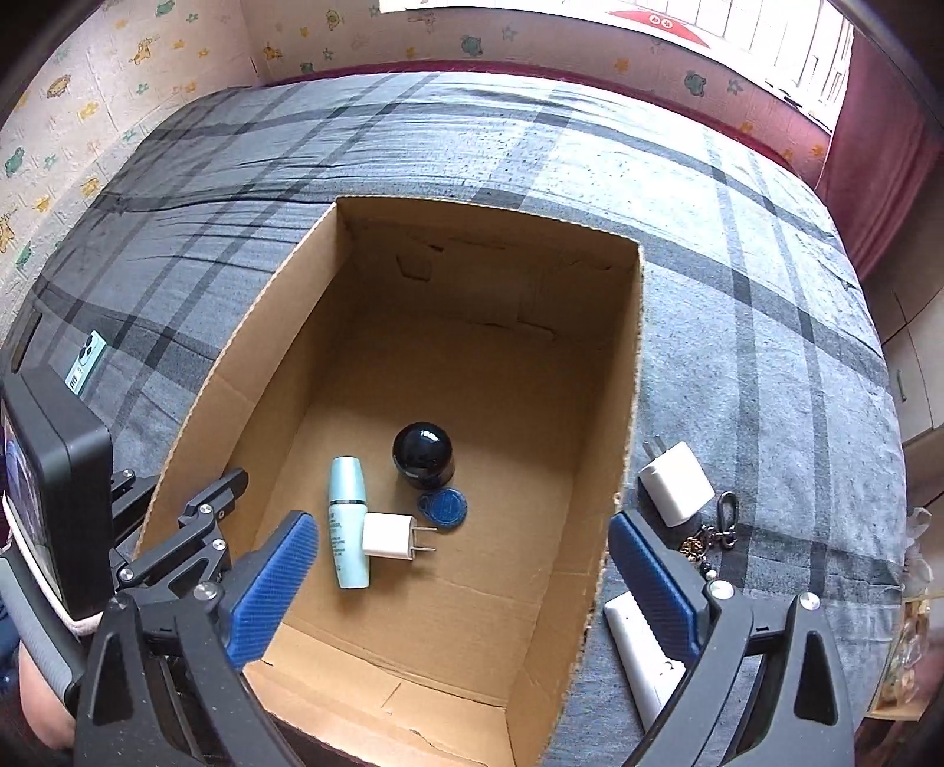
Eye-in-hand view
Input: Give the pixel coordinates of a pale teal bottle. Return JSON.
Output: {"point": [349, 523]}
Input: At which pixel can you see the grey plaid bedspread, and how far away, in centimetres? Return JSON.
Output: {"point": [530, 148], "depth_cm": 42.4}
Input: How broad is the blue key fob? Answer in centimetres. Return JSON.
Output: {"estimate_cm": 2.9}
